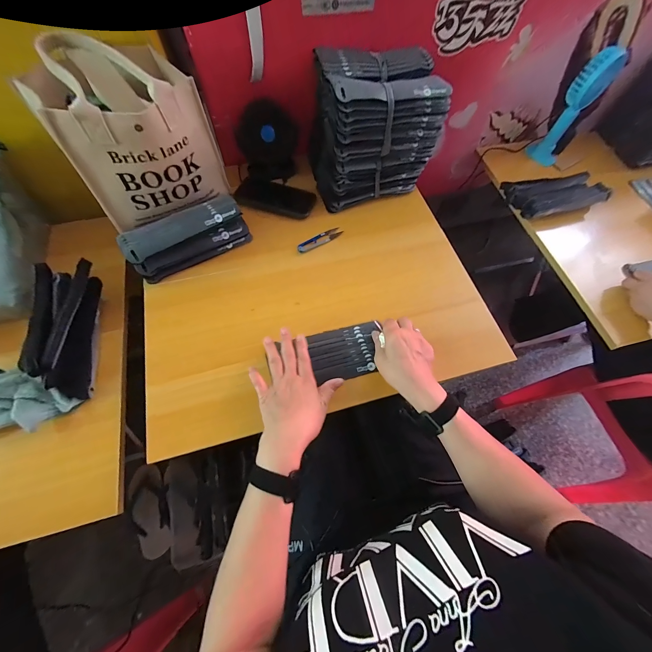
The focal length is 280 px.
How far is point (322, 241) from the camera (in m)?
0.568
